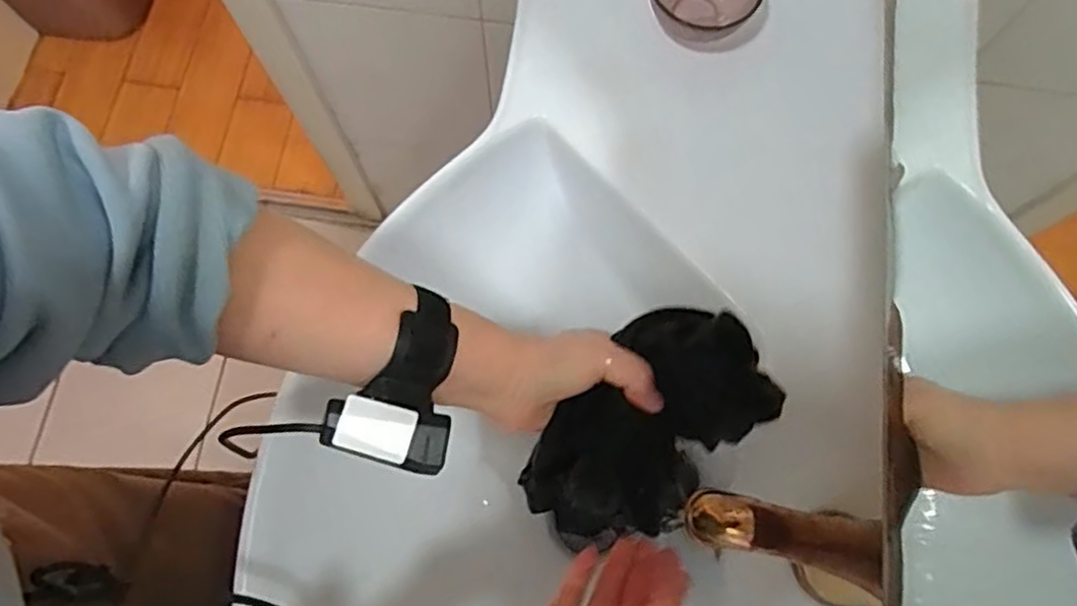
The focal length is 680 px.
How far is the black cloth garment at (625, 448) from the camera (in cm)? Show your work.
Edge pixels: (747, 328), (553, 532)
Actual span ≈ 18.8 cm
Span in pixels = √((747 − 553)² + (532 − 328)²) = 282 px
Distance = focal length × actual span ÷ span in pixels = 680 × 18.8 ÷ 282 = 45.3 cm
